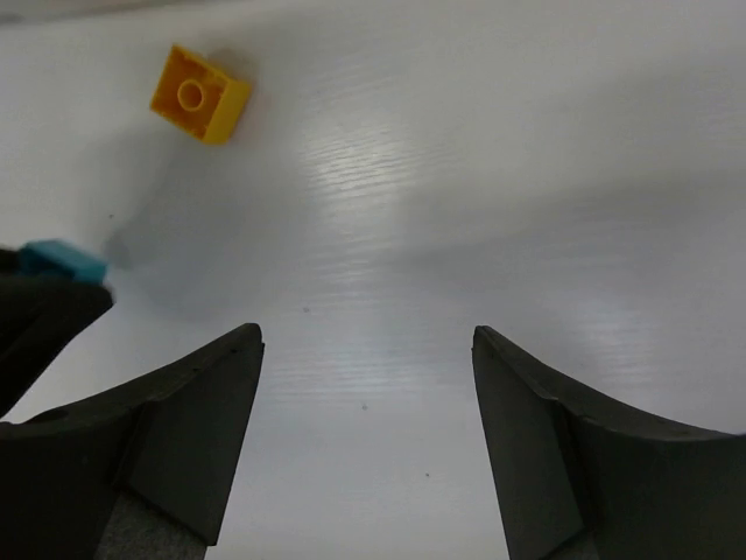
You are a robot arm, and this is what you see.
Suppose the photo fades out column by column, beginning on the left. Is the teal plastic brick at x=53, y=257 gone before the middle of the picture?
Answer:
yes
Looking at a see-through print of this image from the printed side, is the teal plastic brick at x=53, y=257 to the right or left of the orange lego at x=195, y=96?
Answer:
left
Which vertical rule-of-thirds line is the orange lego at x=195, y=96 nearer to: left or right?
Answer:
left
